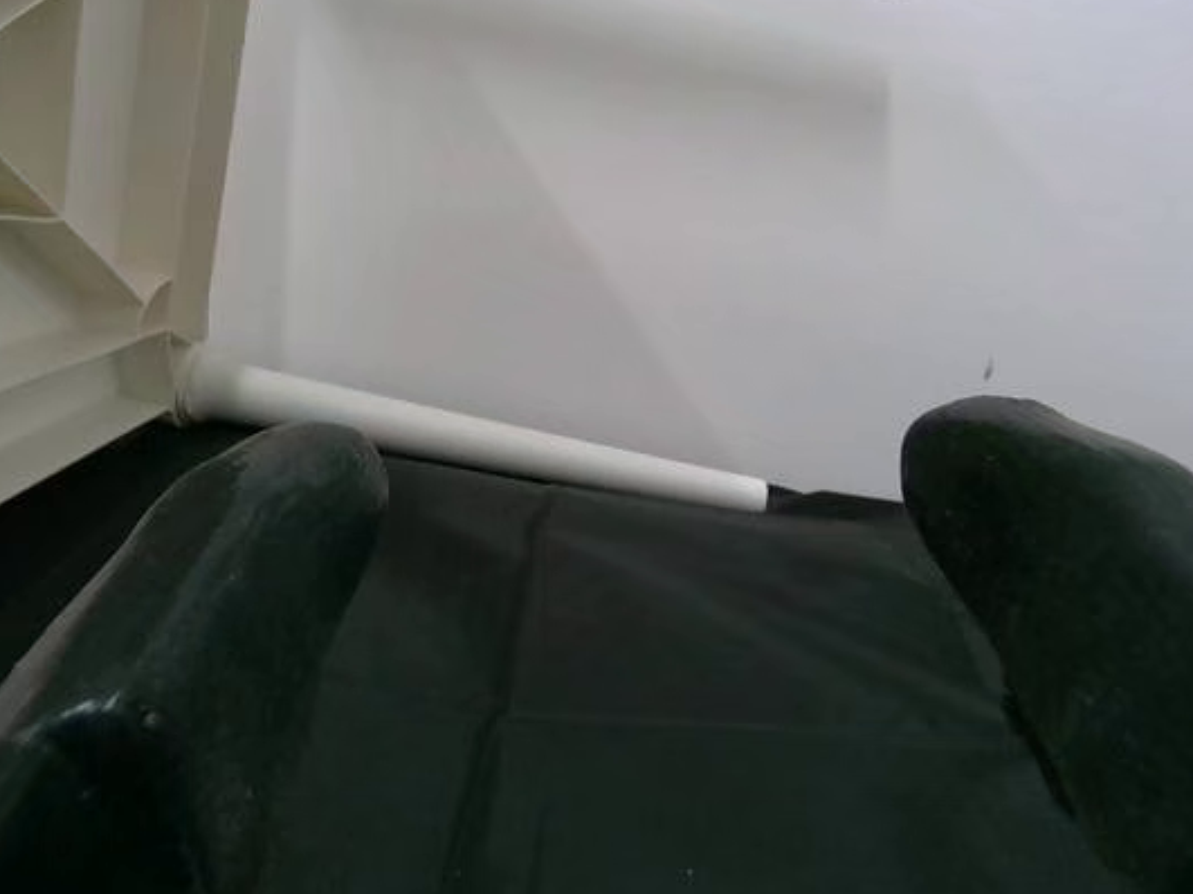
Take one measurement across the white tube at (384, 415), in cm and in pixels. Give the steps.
Real size ≈ 37.2 cm
Endpoints: (178, 380), (756, 478)
Apparent size = √((756 - 178)² + (478 - 380)²) = 586 px
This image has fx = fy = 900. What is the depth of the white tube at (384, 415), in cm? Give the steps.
Depth = focal length · real size / apparent size = 900 · 37.2 / 586 = 57.1 cm
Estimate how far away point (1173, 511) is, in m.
0.068
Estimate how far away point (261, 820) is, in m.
0.066
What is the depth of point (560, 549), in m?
0.432
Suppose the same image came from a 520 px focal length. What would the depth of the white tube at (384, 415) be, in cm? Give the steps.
Depth = focal length · real size / apparent size = 520 · 37.2 / 586 = 33.0 cm
